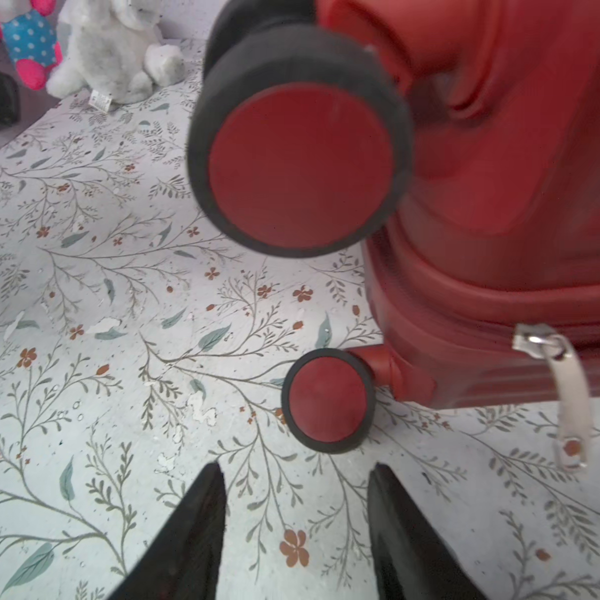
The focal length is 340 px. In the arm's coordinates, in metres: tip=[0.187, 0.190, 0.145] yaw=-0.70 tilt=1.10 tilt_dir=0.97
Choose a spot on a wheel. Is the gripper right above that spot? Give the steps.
Wheel: pixel (328, 401)
Where the gripper would land: (341, 524)
Offset right in the picture ≈ 0.001 m
Offset up in the picture ≈ 0.053 m
Picture right, in the arm's axes = (cos(yaw), sin(yaw)) = (cos(-0.70), sin(-0.70)) = (0.765, -0.644)
Picture up, in the arm's axes = (-sin(yaw), cos(yaw)) = (0.644, 0.765)
Move = offset right × picture right + offset up × picture up = 0.001 × (0.765, -0.644) + 0.053 × (0.644, 0.765) = (0.035, 0.040) m
Goal = tip + move = (0.187, 0.190) + (0.035, 0.040) = (0.222, 0.230) m
Distance to move = √(0.035² + 0.040²) = 0.053 m
Lined up (within 0.02 m)? 0.053 ≥ 0.02, so no
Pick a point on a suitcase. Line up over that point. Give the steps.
Suitcase: pixel (538, 151)
Where the gripper would land: (341, 524)
Offset right in the picture ≈ 0.066 m
Offset up in the picture ≈ 0.055 m
Picture right, in the arm's axes = (cos(yaw), sin(yaw)) = (cos(-0.70), sin(-0.70)) = (0.765, -0.644)
Picture up, in the arm's axes = (-sin(yaw), cos(yaw)) = (0.644, 0.765)
Move = offset right × picture right + offset up × picture up = 0.066 × (0.765, -0.644) + 0.055 × (0.644, 0.765) = (0.086, 0.000) m
Goal = tip + move = (0.187, 0.190) + (0.086, 0.000) = (0.273, 0.190) m
Distance to move = √(0.086² + 0.000²) = 0.086 m
Lined up before moving (within 0.02 m)? 0.086 ≥ 0.02, so no
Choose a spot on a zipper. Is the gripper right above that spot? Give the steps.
Zipper: pixel (538, 340)
Where the gripper would land: (341, 524)
Offset right in the picture ≈ 0.082 m
Offset up in the picture ≈ 0.041 m
Picture right, in the arm's axes = (cos(yaw), sin(yaw)) = (cos(-0.70), sin(-0.70)) = (0.765, -0.644)
Picture up, in the arm's axes = (-sin(yaw), cos(yaw)) = (0.644, 0.765)
Move = offset right × picture right + offset up × picture up = 0.082 × (0.765, -0.644) + 0.041 × (0.644, 0.765) = (0.089, -0.021) m
Goal = tip + move = (0.187, 0.190) + (0.089, -0.021) = (0.276, 0.169) m
Distance to move = √(0.089² + (-0.021)²) = 0.091 m
Lined up (within 0.02 m)? 0.091 ≥ 0.02, so no
